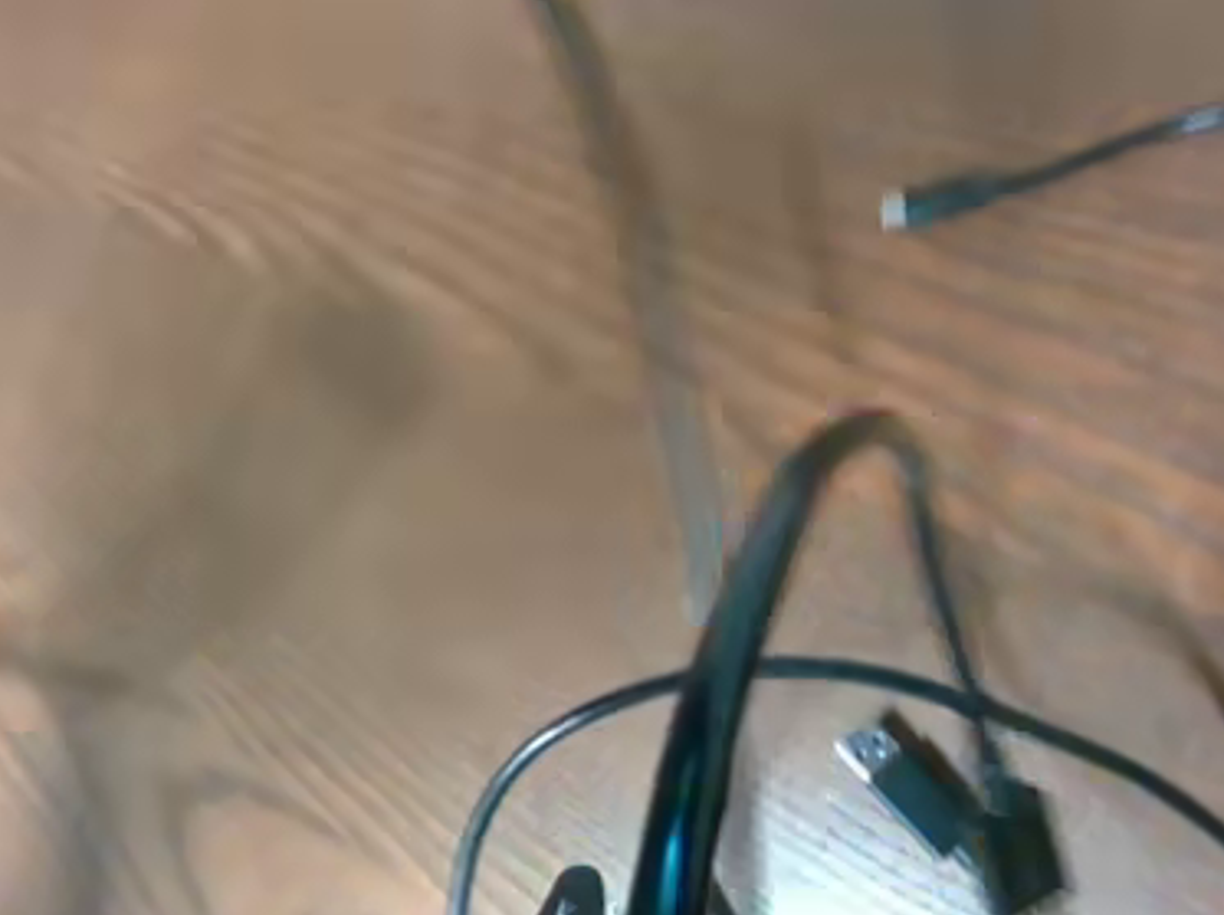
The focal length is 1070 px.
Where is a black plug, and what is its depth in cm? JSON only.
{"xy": [999, 837], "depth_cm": 26.7}
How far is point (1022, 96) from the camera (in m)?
0.30
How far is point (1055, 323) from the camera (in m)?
0.28
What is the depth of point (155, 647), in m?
0.46
